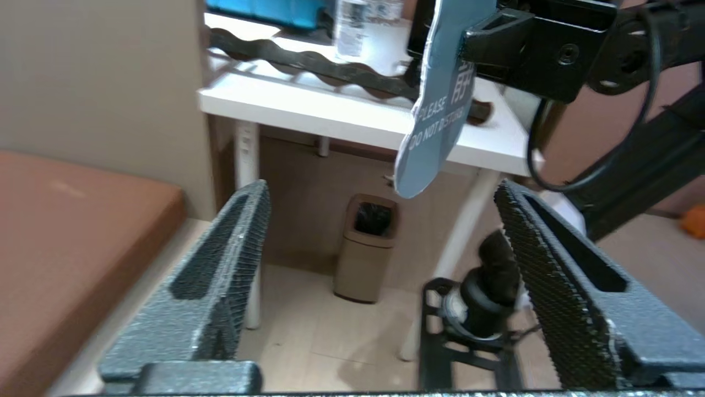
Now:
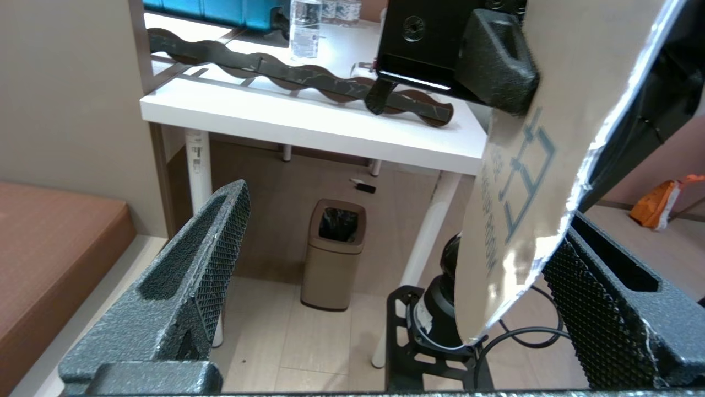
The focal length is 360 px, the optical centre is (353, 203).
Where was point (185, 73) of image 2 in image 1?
[238, 68]
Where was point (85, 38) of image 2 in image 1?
[154, 36]
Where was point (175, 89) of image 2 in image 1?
[229, 83]
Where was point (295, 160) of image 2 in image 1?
[331, 155]
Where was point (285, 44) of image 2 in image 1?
[329, 42]
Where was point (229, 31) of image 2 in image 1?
[279, 30]
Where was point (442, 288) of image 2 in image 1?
[477, 280]
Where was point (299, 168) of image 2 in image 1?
[335, 163]
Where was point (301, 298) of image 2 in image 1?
[333, 288]
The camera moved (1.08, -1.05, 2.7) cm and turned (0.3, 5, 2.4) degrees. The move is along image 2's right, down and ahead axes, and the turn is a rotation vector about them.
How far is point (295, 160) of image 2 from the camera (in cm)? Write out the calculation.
In image 1: (331, 155)
Lens distortion: small
Without the rotation = (331, 155) rotated by (-0.3, -5, -2.4) degrees = (297, 158)
Parallax in x = 297 − 295 = 2 px, too small to triangulate
Estimated depth ≈ 182.8 cm
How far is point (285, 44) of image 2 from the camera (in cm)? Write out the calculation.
In image 1: (329, 42)
Lens distortion: small
Without the rotation = (329, 42) rotated by (-0.3, -5, -2.4) degrees = (291, 44)
Parallax in x = 291 − 285 = 6 px, too small to triangulate
Estimated depth ≈ 87.6 cm
